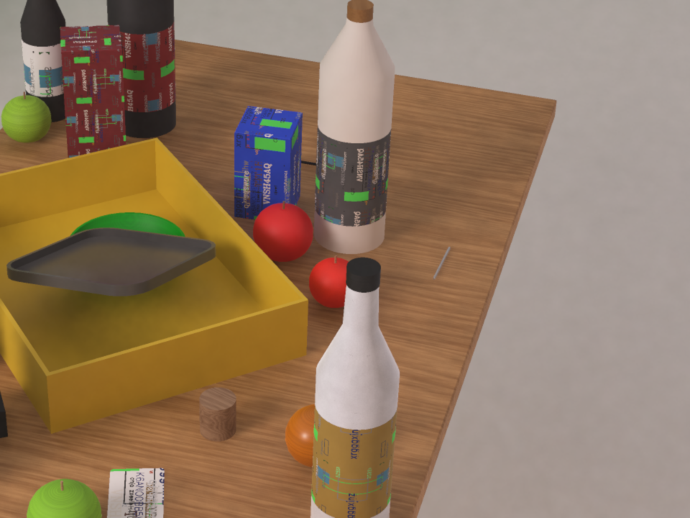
| d(the box at pixel x=93, y=88, the bottle at pixel x=353, y=137) | 35 cm. |
| the box at pixel x=93, y=88 or the cylinder at pixel x=218, y=414 farther away | The box. |
| range delta the spot at pixel x=294, y=99 minus the tray at pixel x=111, y=261 | 48 cm. |
